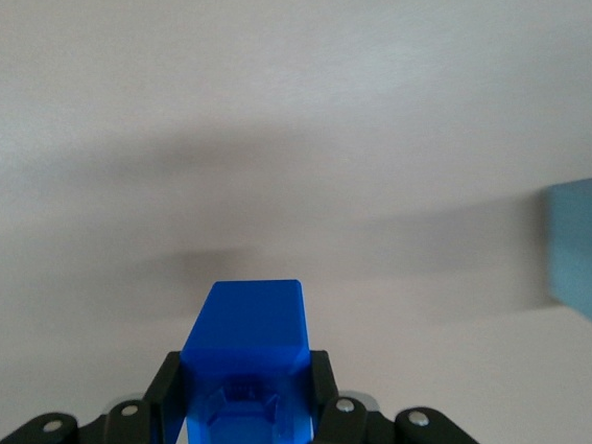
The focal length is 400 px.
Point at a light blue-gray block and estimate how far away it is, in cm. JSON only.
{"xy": [579, 249], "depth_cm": 27.4}
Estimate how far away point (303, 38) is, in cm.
27.1
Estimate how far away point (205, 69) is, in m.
0.28
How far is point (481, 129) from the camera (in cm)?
28.7
